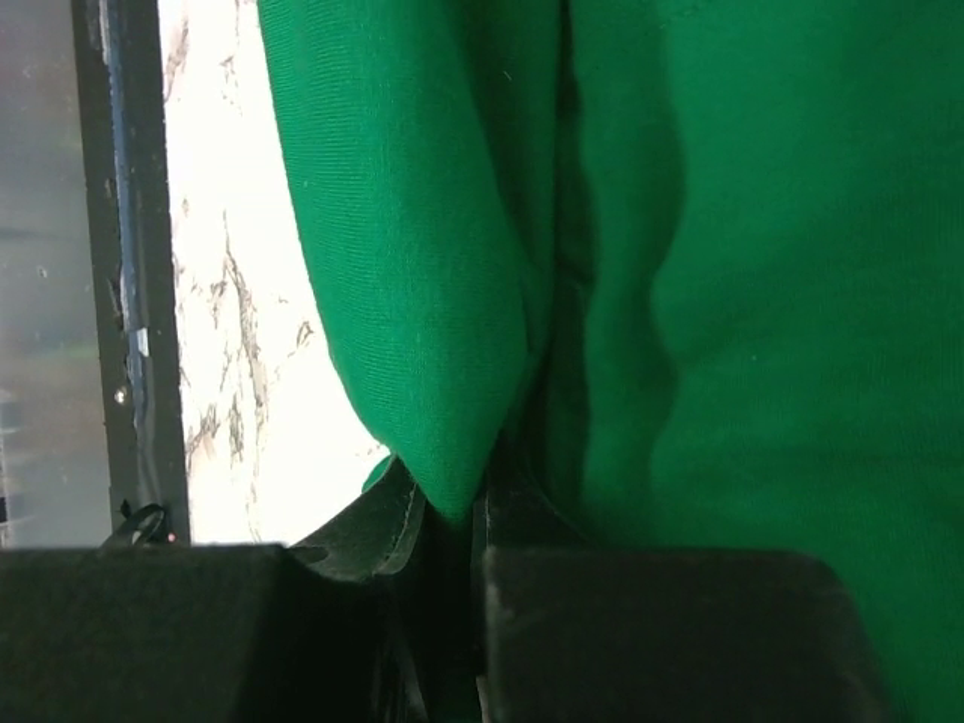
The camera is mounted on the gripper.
| the solid dark green soft-fabric t-shirt near (643, 240) horizontal side vs hand | right |
| fingertips to the solid dark green soft-fabric t-shirt near (643, 240) along approach axis | 0.016 metres |
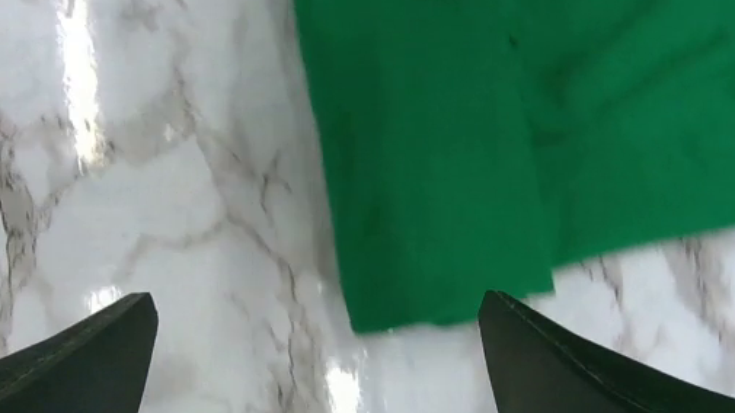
| the solid dark green soft-fabric t-shirt near (553, 67) horizontal side vs hand | right |
| fingertips to the solid dark green soft-fabric t-shirt near (553, 67) along approach axis | 0.143 metres |
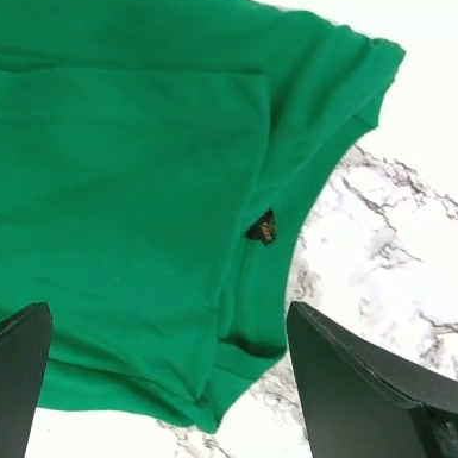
| the solid dark green soft-fabric t-shirt near (79, 138) horizontal side vs hand | left |
| fingertips to the solid dark green soft-fabric t-shirt near (79, 138) along approach axis | 0.079 metres |
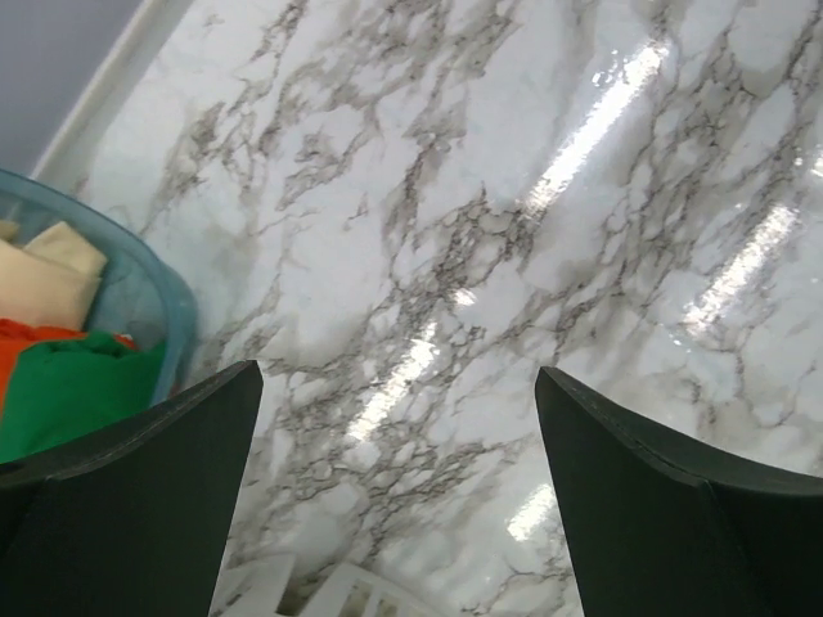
| the cloth near (70, 388) horizontal side vs hand | left |
| fingertips to the cloth near (70, 388) along approach axis | 0.087 metres |
